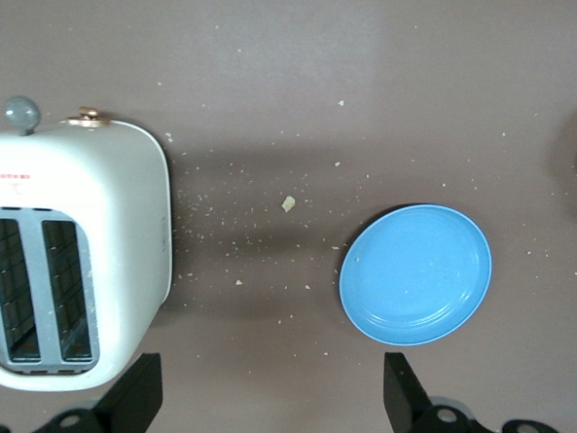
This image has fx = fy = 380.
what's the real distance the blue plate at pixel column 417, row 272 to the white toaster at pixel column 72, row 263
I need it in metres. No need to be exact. 0.39 m
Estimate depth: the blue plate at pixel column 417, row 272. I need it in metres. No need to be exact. 0.49 m
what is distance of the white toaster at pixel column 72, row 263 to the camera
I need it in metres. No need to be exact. 0.33 m
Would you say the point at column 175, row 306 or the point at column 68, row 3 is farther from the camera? The point at column 175, row 306
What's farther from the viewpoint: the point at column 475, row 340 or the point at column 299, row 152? The point at column 475, row 340
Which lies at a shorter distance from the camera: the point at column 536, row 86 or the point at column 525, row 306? The point at column 536, row 86
